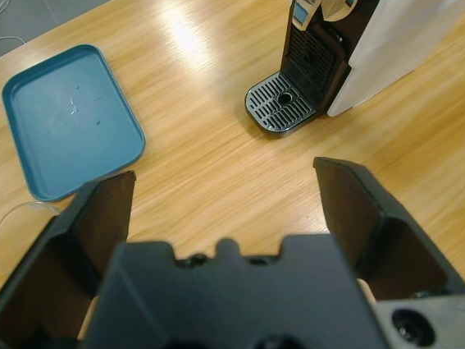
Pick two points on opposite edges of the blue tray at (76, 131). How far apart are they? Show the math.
True span ≈ 16.9 cm
Opposite edges: (16, 147), (122, 94)
Apparent span = √((122 - 16)² + (147 - 94)²) = 119 px
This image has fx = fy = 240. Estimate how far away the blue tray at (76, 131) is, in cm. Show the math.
Depth = focal length × true span / apparent span = 240 × 16.9 / 119 = 34.1 cm
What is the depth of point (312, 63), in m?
0.278
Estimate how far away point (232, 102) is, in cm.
36.2
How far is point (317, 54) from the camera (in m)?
0.263
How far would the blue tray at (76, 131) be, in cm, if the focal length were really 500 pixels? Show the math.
Depth = focal length × true span / apparent span = 500 × 16.9 / 119 = 71.0 cm
